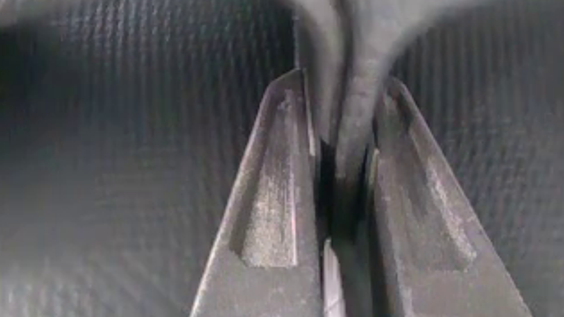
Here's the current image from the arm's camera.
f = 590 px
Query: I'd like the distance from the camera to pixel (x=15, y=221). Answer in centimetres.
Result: about 11.8 centimetres
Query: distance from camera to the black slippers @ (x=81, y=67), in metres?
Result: about 0.130 metres
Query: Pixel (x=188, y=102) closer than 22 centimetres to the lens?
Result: yep
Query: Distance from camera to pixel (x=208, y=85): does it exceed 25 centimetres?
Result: nope
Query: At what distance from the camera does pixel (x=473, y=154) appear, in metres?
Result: about 0.124 metres
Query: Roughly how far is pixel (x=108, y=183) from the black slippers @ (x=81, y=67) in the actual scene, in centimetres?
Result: about 2.8 centimetres
